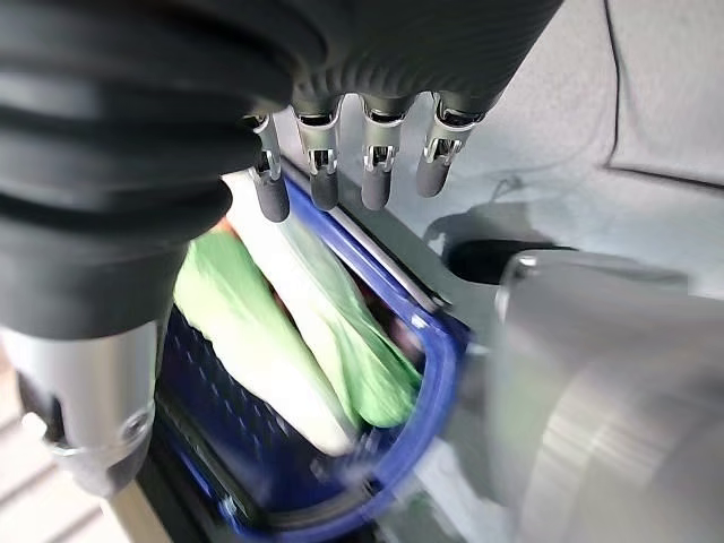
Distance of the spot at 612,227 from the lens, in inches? The spot at 612,227 appears at a camera distance of 21.3 in.
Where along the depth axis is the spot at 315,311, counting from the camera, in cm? The spot at 315,311 appears at a camera distance of 38.7 cm.
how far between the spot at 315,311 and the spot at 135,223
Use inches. The distance separating the spot at 315,311 and the spot at 135,223 is roughly 13.3 in.
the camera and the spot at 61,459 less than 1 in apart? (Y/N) N
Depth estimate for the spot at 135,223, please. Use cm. From the lens, the spot at 135,223 is about 5.0 cm away.
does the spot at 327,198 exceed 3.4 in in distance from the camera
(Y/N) Y
